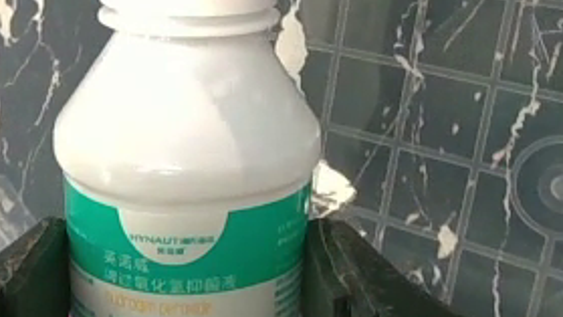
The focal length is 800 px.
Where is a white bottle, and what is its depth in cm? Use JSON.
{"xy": [184, 138], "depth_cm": 11.9}
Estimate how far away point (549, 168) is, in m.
0.196
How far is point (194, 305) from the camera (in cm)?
12.4
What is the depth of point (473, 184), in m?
0.207
